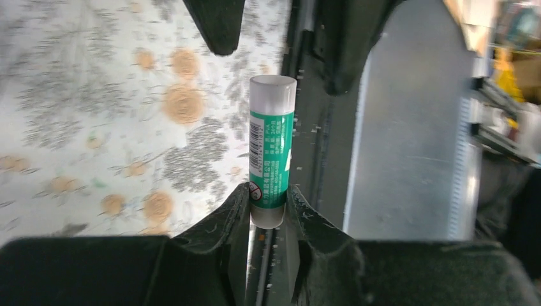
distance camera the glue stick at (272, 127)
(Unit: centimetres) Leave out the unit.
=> 11.2
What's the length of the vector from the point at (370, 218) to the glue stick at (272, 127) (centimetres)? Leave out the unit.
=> 38.9
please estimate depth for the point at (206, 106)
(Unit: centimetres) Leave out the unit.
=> 29.6
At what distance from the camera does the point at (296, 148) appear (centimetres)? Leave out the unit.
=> 36.2
